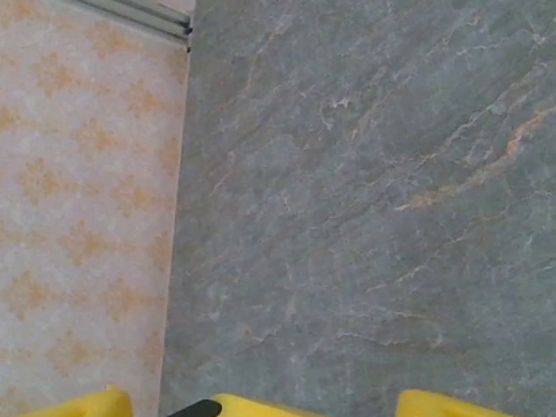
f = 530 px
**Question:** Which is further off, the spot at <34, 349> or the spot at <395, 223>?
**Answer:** The spot at <34, 349>.

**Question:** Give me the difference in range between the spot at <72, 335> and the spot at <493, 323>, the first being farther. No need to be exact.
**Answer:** Around 337 mm.

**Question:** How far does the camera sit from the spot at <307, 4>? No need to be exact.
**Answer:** Around 528 mm.

